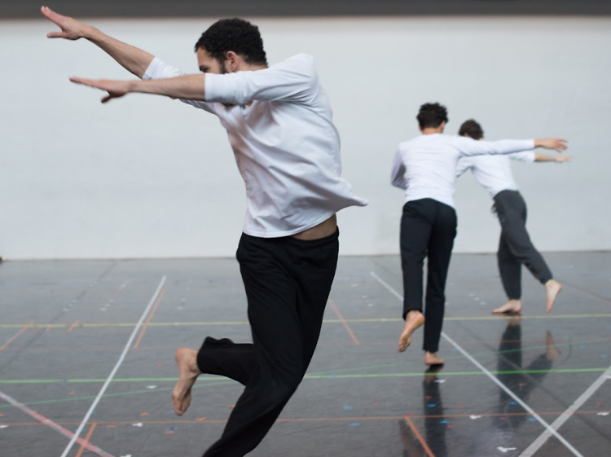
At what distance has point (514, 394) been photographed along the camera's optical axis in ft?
13.3

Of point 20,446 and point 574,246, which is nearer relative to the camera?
point 20,446

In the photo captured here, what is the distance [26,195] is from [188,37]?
3.09m

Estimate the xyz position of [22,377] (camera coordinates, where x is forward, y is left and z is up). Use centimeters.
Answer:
(447, 162, -85)

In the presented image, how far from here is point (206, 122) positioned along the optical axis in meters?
10.7

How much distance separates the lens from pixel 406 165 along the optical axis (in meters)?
4.78

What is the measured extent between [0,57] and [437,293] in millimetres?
8043

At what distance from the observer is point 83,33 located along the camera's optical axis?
2.60m

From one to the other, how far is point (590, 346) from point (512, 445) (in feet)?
6.93

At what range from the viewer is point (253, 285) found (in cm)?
267

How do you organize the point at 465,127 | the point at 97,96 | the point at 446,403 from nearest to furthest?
1. the point at 446,403
2. the point at 465,127
3. the point at 97,96

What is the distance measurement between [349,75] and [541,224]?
11.3 ft

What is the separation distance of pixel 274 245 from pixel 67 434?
151 centimetres

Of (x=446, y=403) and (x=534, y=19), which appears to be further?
(x=534, y=19)

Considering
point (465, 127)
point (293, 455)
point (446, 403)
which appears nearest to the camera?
point (293, 455)

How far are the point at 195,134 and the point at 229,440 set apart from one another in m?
8.51

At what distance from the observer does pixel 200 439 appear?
11.2 ft

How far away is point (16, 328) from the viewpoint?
19.4 ft

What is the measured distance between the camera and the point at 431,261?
4.71 meters

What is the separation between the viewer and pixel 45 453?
3229 millimetres

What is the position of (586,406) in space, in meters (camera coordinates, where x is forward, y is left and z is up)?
(3.84, -1.38, -0.88)

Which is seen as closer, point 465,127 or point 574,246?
point 465,127

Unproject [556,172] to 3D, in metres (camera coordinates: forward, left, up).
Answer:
(11.04, -3.55, 0.80)
